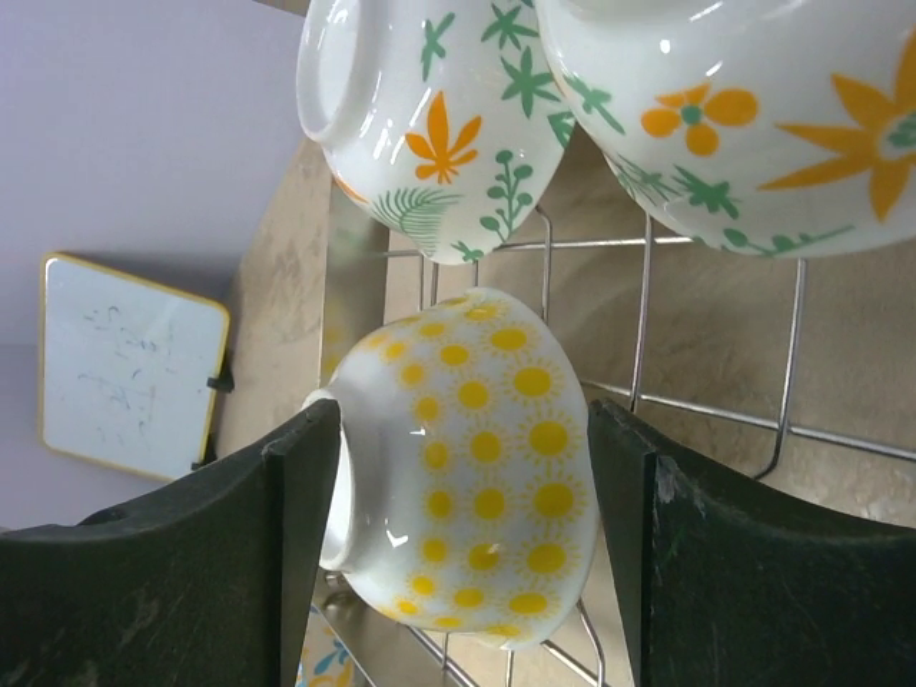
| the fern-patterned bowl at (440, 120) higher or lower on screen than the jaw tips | higher |
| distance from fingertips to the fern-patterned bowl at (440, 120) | 8.1cm |
